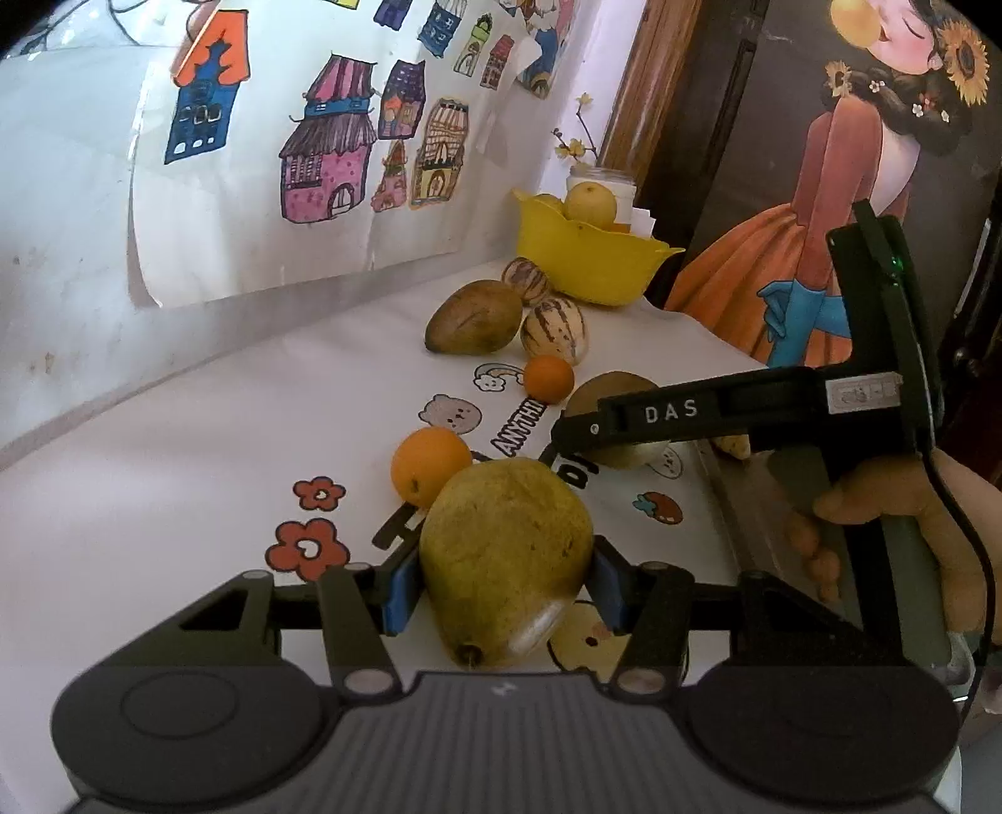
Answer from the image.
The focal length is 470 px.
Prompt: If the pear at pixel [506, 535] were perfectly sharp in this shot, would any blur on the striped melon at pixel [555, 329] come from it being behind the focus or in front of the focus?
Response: behind the focus

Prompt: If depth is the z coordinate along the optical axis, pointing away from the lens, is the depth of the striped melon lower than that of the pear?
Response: no

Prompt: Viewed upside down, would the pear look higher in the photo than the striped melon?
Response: yes

